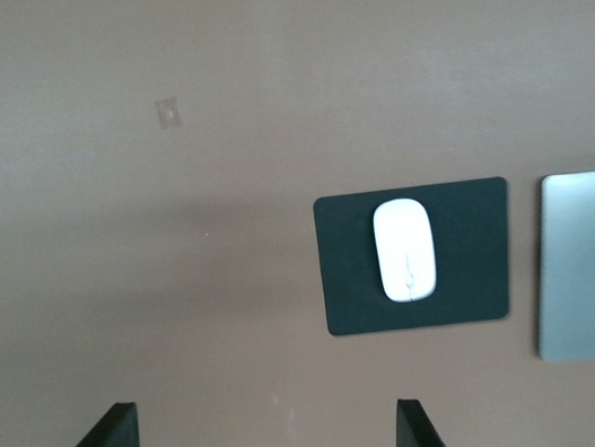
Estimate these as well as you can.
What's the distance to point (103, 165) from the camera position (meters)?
0.471
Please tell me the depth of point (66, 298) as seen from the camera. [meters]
0.504
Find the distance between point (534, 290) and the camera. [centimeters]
48.0
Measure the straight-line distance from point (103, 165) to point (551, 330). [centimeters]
52.8
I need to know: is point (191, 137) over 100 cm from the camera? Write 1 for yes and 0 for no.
0
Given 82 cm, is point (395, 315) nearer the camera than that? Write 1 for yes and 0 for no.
1
